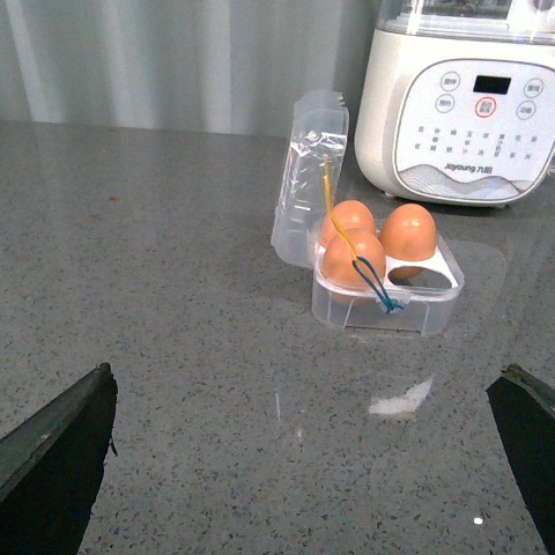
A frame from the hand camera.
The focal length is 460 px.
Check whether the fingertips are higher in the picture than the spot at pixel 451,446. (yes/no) yes
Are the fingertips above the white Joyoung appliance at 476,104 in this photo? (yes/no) no
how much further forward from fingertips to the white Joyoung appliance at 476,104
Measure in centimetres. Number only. 37.1
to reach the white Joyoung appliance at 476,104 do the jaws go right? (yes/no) yes
